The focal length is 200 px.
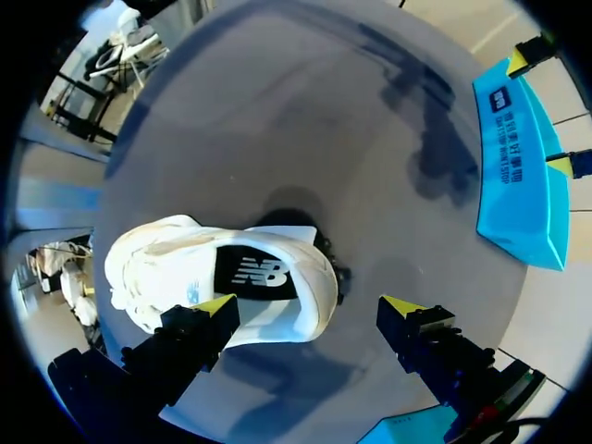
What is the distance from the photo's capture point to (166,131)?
197mm

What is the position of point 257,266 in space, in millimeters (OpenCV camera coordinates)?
(-46, 35, 167)

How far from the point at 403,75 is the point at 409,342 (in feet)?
1.164

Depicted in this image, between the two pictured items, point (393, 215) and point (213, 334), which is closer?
point (213, 334)

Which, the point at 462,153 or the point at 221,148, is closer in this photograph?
the point at 221,148

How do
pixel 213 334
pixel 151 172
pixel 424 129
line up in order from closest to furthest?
1. pixel 213 334
2. pixel 151 172
3. pixel 424 129

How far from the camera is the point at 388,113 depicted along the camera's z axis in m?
0.217

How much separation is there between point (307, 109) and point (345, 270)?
201mm

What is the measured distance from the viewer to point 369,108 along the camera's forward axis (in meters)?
0.215

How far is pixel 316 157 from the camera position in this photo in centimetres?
21.2

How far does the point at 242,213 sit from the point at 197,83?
223 millimetres

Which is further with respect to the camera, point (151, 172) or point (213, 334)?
point (151, 172)

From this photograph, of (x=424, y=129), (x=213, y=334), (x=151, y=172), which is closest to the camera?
(x=213, y=334)

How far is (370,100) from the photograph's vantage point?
215mm

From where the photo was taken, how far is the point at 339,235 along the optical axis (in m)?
0.216

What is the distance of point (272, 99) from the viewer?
207 millimetres

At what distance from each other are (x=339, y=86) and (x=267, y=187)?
170 mm

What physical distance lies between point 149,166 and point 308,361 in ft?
1.143

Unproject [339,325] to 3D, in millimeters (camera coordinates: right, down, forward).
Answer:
(37, 121, 218)

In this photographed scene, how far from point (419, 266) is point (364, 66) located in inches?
12.05

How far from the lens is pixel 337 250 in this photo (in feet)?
0.709

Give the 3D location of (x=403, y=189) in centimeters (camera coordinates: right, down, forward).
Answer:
(11.8, -4.8, 22.0)

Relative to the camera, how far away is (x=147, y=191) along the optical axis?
0.197m
